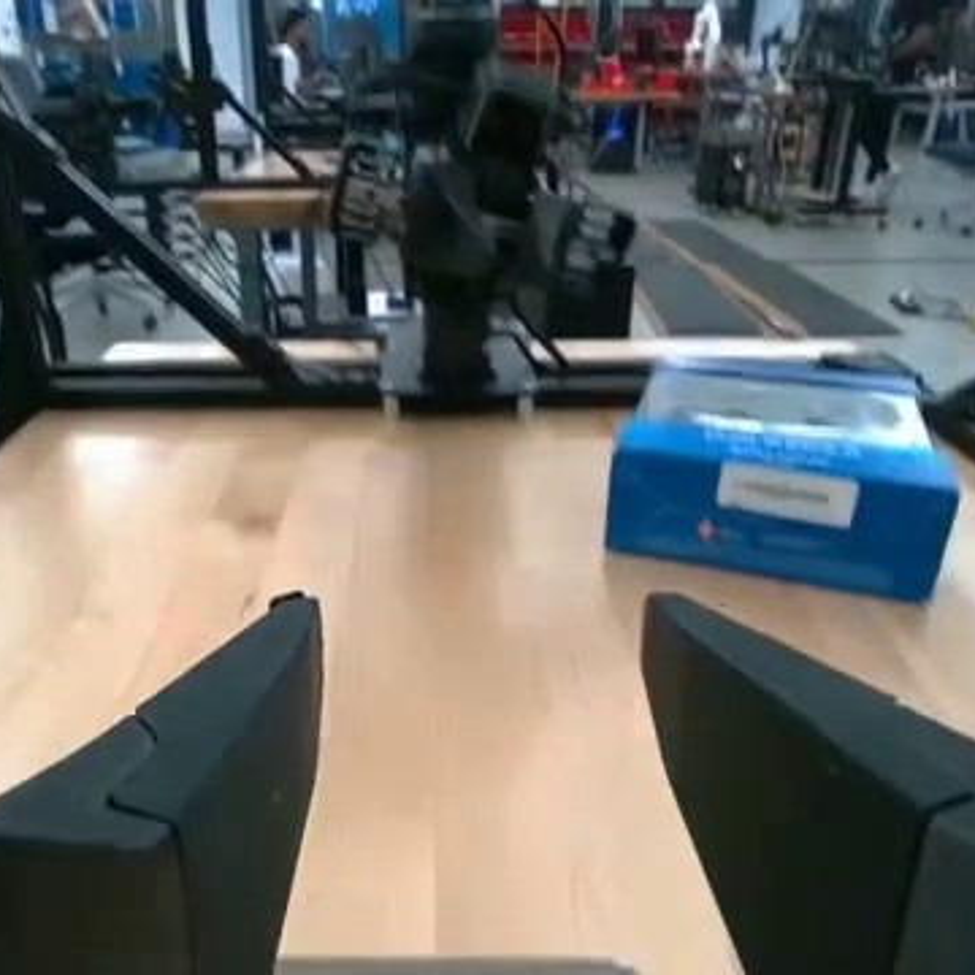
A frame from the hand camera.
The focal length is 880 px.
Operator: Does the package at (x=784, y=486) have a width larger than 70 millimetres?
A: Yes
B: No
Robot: A: Yes
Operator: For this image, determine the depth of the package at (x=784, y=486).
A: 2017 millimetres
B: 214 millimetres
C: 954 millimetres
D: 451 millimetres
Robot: D: 451 millimetres
